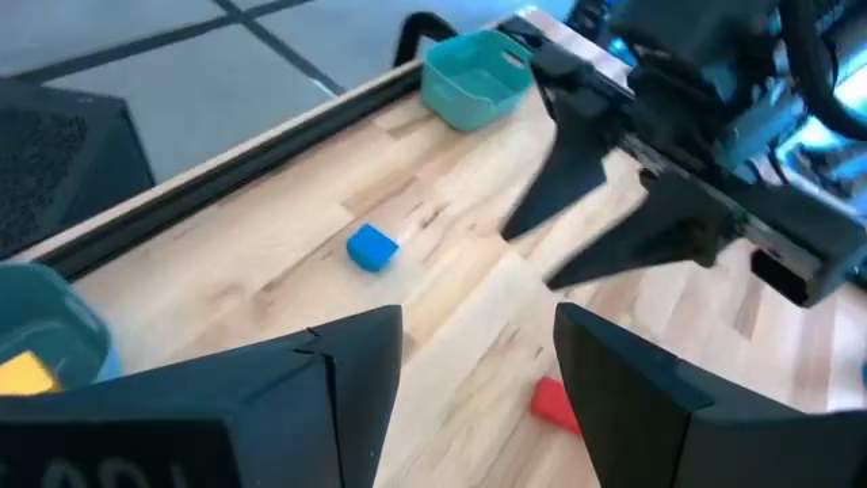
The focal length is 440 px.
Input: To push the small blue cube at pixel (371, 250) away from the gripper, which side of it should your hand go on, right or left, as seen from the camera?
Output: Right.
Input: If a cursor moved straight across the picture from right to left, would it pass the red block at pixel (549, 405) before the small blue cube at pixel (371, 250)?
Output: Yes.
